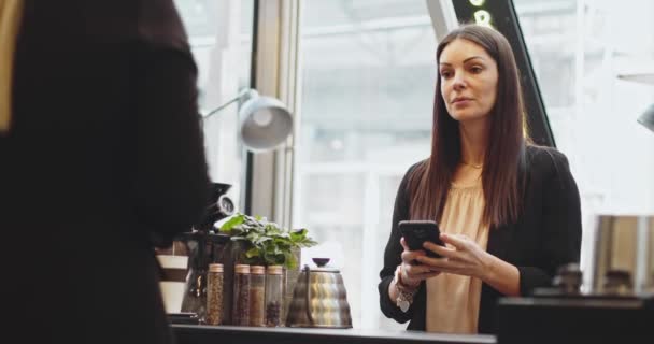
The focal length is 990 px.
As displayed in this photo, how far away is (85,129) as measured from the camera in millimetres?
1438

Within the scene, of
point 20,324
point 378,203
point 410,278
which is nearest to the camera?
point 20,324

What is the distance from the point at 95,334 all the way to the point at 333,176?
8213 millimetres

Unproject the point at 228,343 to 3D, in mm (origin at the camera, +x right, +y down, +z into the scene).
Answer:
(-249, 434, 2496)

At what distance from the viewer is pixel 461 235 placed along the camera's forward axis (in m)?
2.46

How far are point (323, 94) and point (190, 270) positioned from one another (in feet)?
22.0

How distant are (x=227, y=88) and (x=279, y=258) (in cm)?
247

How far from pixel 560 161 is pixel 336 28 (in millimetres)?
5978

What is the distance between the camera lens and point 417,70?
9.11 metres

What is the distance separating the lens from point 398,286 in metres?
2.63

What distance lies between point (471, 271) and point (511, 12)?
2.06 metres

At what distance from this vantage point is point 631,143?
5.32m

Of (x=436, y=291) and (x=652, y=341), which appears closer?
(x=652, y=341)

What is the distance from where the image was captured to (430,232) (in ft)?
7.70

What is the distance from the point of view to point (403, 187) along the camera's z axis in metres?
2.87

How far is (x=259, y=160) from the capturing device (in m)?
5.35

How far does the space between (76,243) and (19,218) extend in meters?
0.09

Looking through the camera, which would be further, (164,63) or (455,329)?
(455,329)

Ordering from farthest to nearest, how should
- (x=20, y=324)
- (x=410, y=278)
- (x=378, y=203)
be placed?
(x=378, y=203) → (x=410, y=278) → (x=20, y=324)

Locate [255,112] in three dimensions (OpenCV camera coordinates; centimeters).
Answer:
(-34, -28, 467)

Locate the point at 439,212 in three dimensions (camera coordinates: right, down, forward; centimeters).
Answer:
(31, 11, 272)

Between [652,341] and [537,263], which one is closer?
[652,341]

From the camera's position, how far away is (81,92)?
144cm
